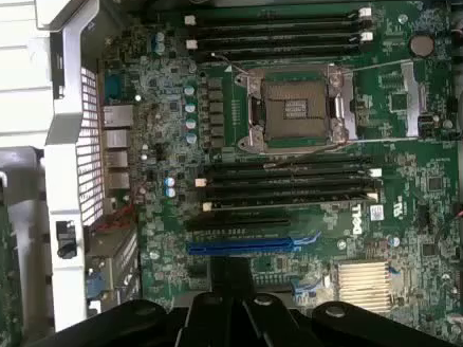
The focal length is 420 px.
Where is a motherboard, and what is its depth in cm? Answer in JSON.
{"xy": [283, 137], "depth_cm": 35.8}
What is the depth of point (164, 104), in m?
0.36
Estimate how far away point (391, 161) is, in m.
0.36
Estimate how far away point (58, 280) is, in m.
0.21
